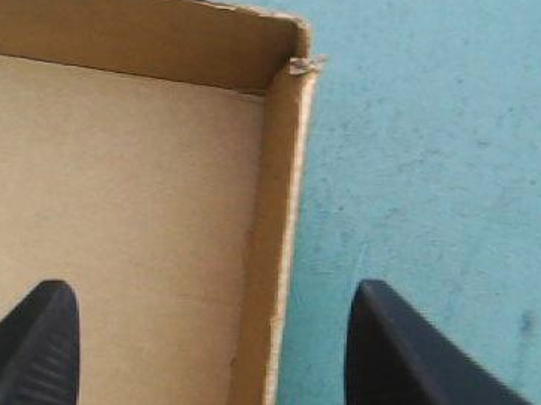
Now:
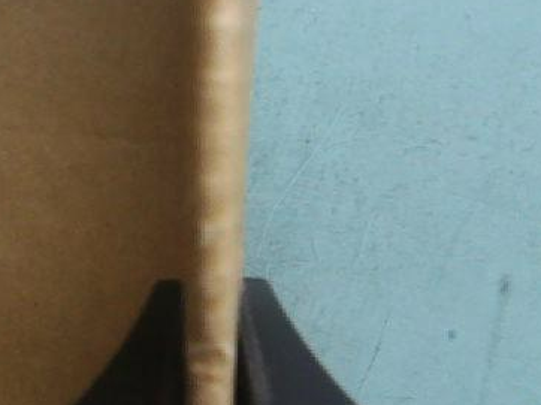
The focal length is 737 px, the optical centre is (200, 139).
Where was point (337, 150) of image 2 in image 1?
[316, 174]
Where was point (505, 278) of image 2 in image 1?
[528, 314]
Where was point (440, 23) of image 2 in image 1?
[438, 0]
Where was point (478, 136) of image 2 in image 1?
[491, 141]
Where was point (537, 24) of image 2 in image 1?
out of view
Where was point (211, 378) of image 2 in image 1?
moved
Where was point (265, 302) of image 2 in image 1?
on the gripper
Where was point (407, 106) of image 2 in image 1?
[400, 112]
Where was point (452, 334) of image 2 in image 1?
hidden
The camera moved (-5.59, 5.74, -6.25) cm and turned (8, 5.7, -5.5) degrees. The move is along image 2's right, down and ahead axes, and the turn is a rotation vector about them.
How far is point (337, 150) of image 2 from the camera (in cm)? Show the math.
Match in image 1: (316, 174)
Lens distortion: small
With the camera's turn undone = (316, 174) rotated by (-8, -5.7, 5.5) degrees = (234, 285)
Parallax in y = 285 - 150 = 135 px
Pixels from centre = 285 - 139 = 146 px
Depth = (focal length * move down - pixels from centre * move ahead) / parallax = (737 * 5.74 - 146 * (-6.25)) / 135 = (4230.38 - (-912.5)) / 135 = 5142.88 / 135 = 38.1 cm
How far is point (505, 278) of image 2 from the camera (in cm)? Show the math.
Match in image 1: (528, 314)
Lens distortion: small
With the camera's turn undone = (528, 314) rotated by (-8, -5.7, 5.5) degrees = (433, 446)
Parallax in y = 446 - 278 = 168 px
Pixels from centre = 446 - 139 = 307 px
Depth = (focal length * move down - pixels from centre * move ahead) / parallax = (737 * 5.74 - 307 * (-6.25)) / 168 = (4230.38 - (-1918.75)) / 168 = 6149.13 / 168 = 36.6 cm
